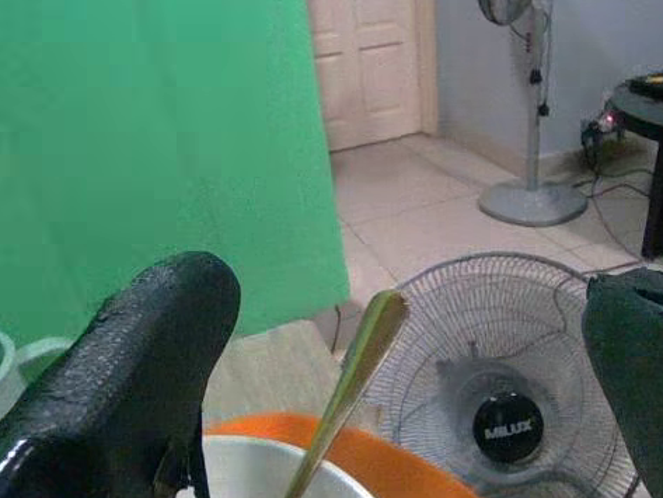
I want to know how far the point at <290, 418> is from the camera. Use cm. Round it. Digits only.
30

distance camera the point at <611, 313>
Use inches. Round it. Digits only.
4

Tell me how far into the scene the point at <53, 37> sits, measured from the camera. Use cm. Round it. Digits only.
30

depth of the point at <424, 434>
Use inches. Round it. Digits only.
32

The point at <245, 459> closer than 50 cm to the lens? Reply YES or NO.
YES

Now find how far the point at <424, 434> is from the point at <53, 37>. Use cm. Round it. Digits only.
69

